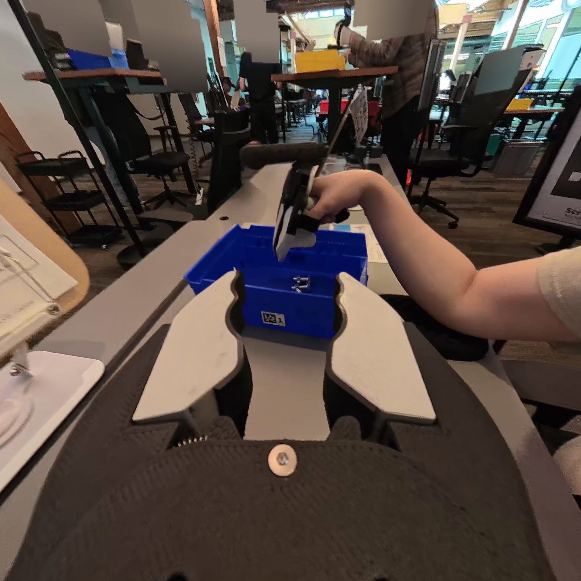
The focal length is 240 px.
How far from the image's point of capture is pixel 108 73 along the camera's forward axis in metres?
1.620

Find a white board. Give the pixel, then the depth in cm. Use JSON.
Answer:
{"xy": [47, 396], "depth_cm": 34.6}

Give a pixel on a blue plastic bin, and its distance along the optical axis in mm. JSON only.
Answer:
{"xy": [283, 301], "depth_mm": 370}

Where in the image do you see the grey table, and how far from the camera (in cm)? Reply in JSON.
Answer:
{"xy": [132, 301], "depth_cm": 50.9}

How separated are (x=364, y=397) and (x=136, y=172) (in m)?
3.121

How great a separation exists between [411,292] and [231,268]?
356mm

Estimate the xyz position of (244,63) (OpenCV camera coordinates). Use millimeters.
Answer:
(-638, -3158, 3394)

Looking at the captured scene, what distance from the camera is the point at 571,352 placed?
119.5cm

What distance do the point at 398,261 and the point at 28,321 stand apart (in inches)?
18.92

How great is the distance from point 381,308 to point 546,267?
1.129 feet

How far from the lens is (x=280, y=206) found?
1.402ft

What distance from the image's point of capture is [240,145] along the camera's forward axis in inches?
48.07

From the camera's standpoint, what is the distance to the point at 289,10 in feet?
15.636

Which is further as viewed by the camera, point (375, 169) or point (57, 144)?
point (57, 144)

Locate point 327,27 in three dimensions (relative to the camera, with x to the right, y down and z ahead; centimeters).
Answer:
(74.9, -530.2, 492.3)

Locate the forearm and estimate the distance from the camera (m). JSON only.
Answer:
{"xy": [424, 267], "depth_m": 0.371}

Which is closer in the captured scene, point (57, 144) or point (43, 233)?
point (43, 233)

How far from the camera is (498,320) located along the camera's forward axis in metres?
0.337

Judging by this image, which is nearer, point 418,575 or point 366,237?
point 418,575

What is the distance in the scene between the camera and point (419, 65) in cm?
160.7

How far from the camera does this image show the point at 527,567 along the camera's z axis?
0.132 feet
